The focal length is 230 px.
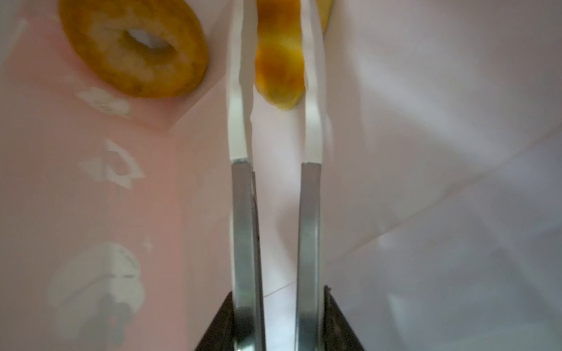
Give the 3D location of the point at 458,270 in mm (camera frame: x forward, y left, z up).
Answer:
(111, -86, -43)

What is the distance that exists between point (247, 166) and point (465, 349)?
0.130 meters

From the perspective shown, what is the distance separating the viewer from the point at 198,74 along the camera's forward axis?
197mm

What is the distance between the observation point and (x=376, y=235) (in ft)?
0.435

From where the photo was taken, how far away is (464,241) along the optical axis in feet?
0.362

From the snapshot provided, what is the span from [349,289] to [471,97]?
117 millimetres

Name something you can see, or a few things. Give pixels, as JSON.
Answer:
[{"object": "yellow croissant", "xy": [279, 54]}, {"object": "ring doughnut", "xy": [131, 34]}]

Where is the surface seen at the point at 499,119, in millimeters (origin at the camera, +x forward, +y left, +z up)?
(105, -101, 24)

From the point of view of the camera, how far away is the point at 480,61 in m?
0.109

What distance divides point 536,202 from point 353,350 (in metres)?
0.100

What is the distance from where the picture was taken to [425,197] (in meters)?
0.120

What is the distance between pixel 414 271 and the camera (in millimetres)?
122

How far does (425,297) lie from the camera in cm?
11.8

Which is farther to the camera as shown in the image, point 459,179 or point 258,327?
point 459,179

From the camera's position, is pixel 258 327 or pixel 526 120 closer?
pixel 258 327

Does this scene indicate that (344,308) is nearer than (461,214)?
No

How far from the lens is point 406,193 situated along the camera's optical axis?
0.410 ft
